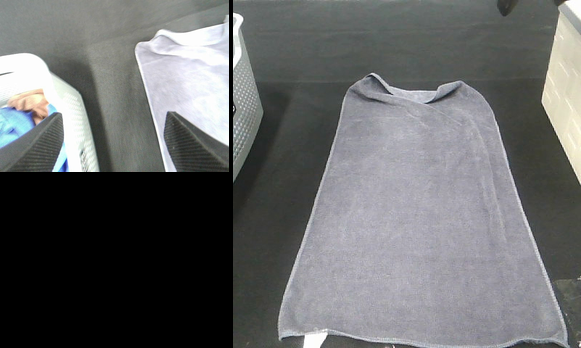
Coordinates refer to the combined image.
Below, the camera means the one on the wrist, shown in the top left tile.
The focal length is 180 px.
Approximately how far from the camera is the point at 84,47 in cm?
48.0

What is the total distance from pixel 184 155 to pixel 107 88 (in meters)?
0.354

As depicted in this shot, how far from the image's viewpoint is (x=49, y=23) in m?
0.515

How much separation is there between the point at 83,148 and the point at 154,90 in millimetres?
213

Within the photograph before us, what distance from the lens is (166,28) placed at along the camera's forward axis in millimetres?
459

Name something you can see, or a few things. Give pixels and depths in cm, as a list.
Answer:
- tan cloth [30, 102]: 40.4 cm
- blue cloth [18, 125]: 35.9 cm

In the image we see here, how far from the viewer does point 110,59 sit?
46.1cm

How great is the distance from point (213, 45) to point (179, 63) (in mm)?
91

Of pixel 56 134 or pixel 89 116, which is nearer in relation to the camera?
pixel 56 134

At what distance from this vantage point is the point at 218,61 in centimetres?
42.0

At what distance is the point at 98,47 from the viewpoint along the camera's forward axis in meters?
0.474

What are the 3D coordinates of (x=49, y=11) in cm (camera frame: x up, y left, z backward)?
(19.6, 18.8, -52.5)

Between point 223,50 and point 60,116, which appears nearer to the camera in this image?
point 60,116

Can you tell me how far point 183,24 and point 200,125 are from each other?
0.250 metres

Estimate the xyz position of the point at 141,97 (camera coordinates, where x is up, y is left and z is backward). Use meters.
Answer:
(-0.046, -0.068, -0.426)

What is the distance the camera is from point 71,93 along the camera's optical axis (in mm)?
354

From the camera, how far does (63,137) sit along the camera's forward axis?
0.394 feet
